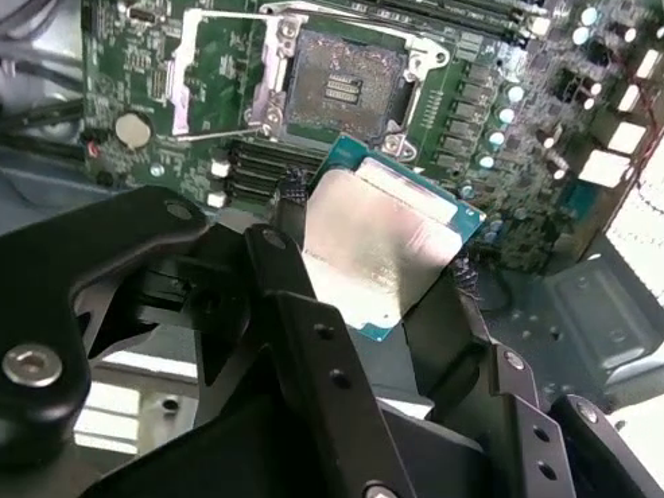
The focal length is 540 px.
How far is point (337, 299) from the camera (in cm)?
15.5
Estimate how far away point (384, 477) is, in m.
0.065
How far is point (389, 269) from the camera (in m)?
0.149
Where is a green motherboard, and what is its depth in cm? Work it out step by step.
Position in the image: (228, 70)
Edge pixels: (86, 117), (594, 117)
Apparent size = 594 - 86 = 508 px
Actual size: about 29.2 cm
Depth = focal length * actual size / apparent size = 540 * 29.2 / 508 = 31.0 cm
